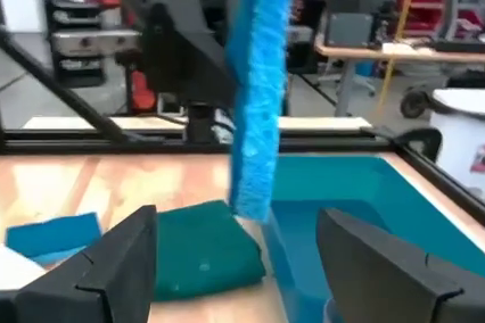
Prompt: In the wrist cam, what up/down offset separates the end effector's pointing axis from the sponge near (256, 88)? Round it. Answer in a sentence.
Response: Go 3 centimeters up.

Prompt: gripper to the sponge near (256, 88): go left or go right? Tell me briefly.
Response: Right, I think.

Prompt: Along the approach direction, how far is the sponge near (256, 88) past the fingertips? Round it. Tell me briefly.
Response: Still 6 centimeters.

